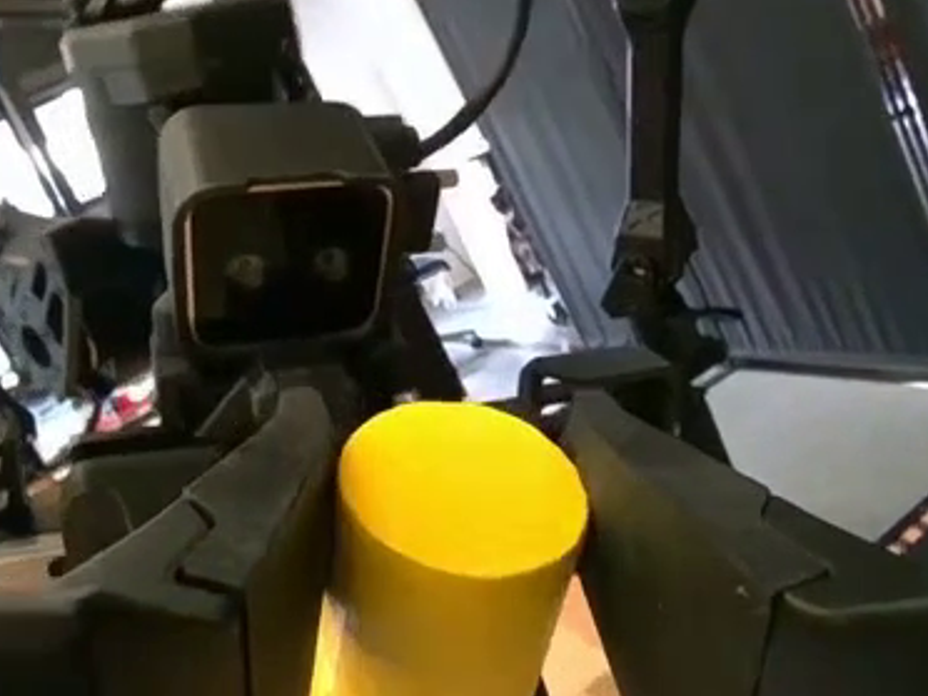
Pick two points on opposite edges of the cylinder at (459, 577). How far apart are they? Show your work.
Physical size ~ 2.6 cm
Endpoints: (336, 561), (563, 592)
Apparent size = sqrt((563 - 336)**2 + (592 - 561)**2) = 229 px
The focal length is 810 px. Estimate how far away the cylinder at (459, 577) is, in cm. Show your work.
Depth = focal length * physical size / apparent size = 810 * 2.6 / 229 = 9.2 cm
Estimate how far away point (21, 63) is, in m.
3.696
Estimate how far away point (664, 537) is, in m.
0.075
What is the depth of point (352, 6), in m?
3.677
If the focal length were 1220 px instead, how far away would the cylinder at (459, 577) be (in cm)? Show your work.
Depth = focal length * physical size / apparent size = 1220 * 2.6 / 229 = 13.9 cm
